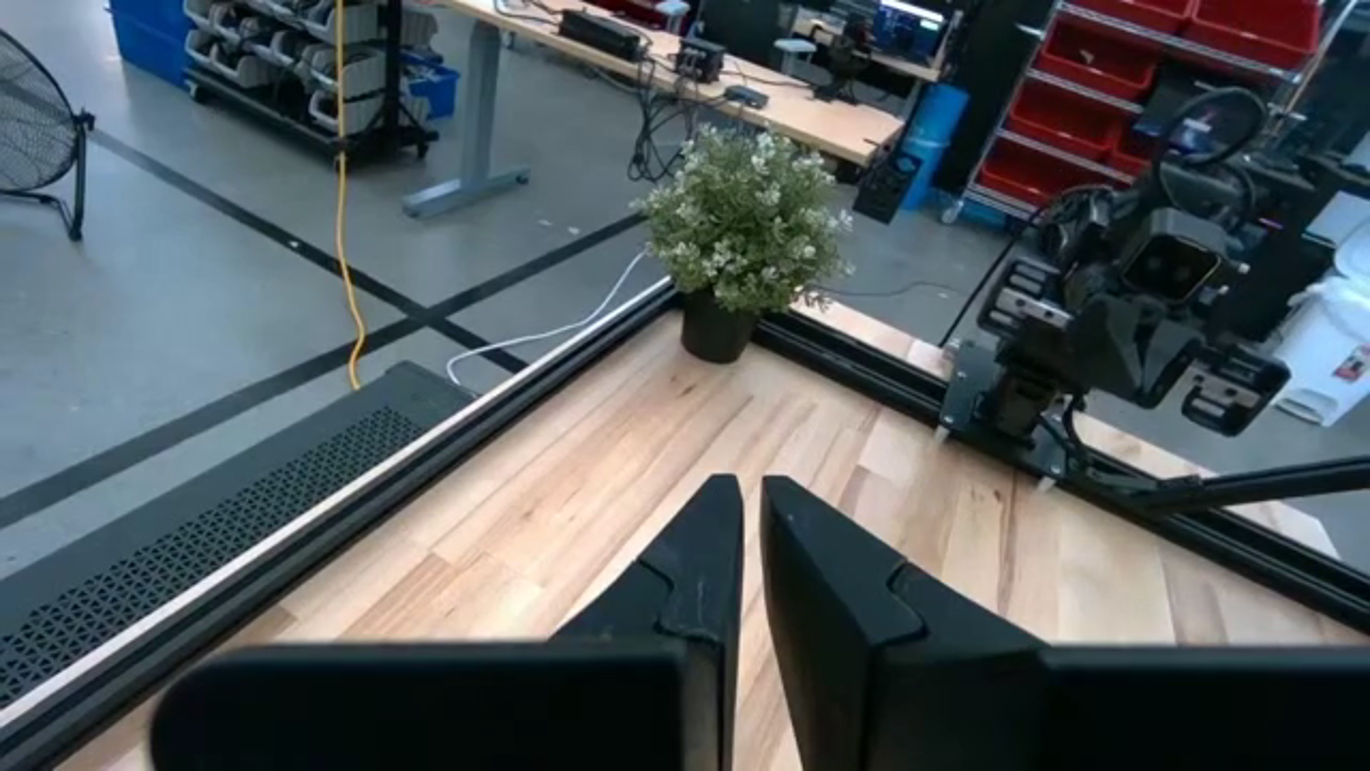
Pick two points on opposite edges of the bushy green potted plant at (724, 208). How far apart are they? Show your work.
Physical size ≈ 17.1 cm
Endpoints: (685, 148), (787, 306)
Apparent size = √((787 - 685)² + (306 - 148)²) = 188 px
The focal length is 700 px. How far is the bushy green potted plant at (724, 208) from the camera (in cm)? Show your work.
Distance from the camera = focal length · physical size / apparent size = 700 · 17.1 / 188 = 63.7 cm
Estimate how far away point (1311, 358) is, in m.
3.10
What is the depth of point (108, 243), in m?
2.01
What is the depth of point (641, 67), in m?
2.00
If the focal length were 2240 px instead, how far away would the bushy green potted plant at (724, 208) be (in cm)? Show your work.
Distance from the camera = focal length · physical size / apparent size = 2240 · 17.1 / 188 = 203.7 cm
